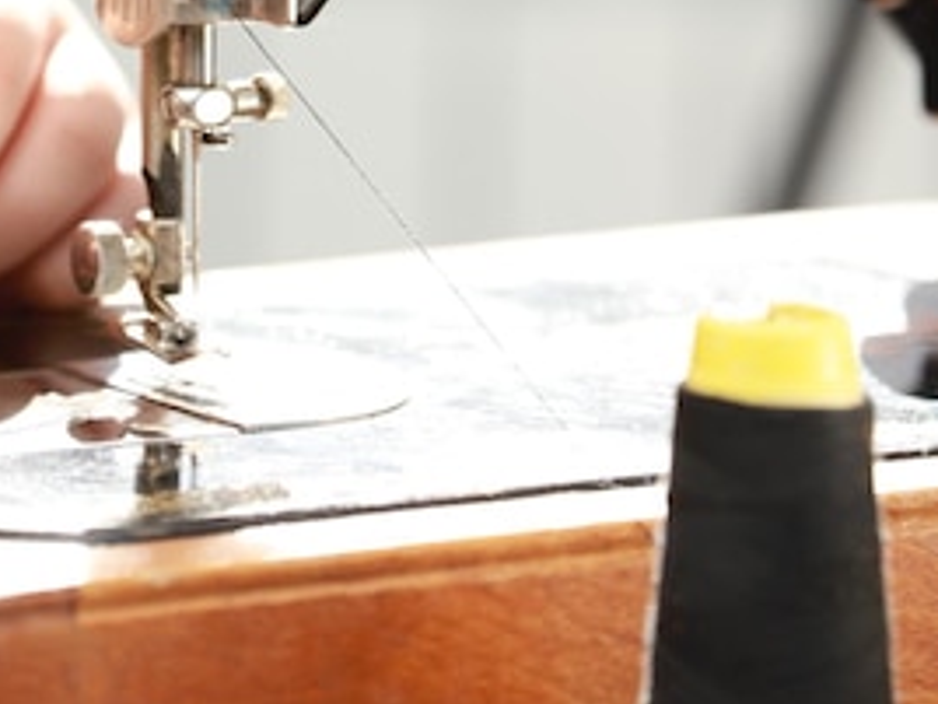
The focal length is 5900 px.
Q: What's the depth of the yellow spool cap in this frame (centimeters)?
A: Approx. 76.2 cm
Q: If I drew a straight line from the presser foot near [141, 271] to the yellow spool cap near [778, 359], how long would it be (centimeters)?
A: Approx. 18.3 cm
